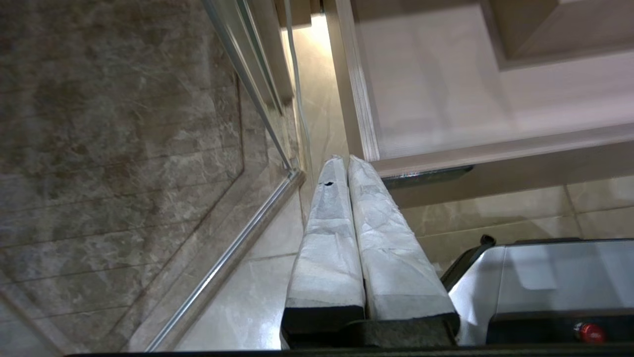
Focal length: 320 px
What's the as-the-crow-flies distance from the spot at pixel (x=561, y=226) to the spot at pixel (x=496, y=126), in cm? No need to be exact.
Around 35 centimetres.
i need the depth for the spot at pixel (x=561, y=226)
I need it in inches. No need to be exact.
Roughly 25 inches.
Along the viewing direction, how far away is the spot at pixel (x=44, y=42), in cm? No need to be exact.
81 centimetres, roughly.
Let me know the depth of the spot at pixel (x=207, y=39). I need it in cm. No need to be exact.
The spot at pixel (x=207, y=39) sits about 78 centimetres away.
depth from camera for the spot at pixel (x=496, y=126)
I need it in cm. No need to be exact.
Close to 45 centimetres.
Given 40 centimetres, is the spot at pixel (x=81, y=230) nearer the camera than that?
No
